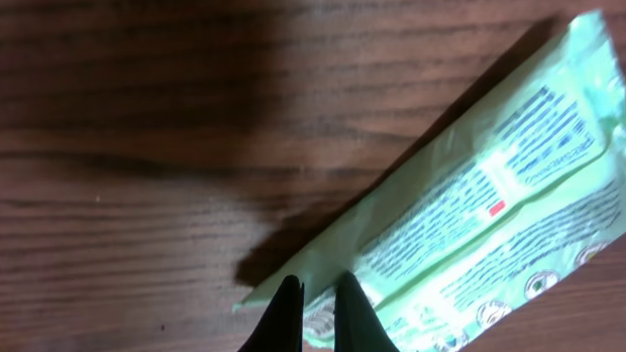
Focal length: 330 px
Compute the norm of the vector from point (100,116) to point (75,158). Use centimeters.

about 1.4 cm

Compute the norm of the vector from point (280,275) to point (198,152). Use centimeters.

about 5.0 cm

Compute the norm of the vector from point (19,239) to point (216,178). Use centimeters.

about 5.7 cm

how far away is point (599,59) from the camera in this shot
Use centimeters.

about 8.2 cm

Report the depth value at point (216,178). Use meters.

about 0.096 m

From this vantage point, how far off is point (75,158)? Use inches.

about 3.4 in

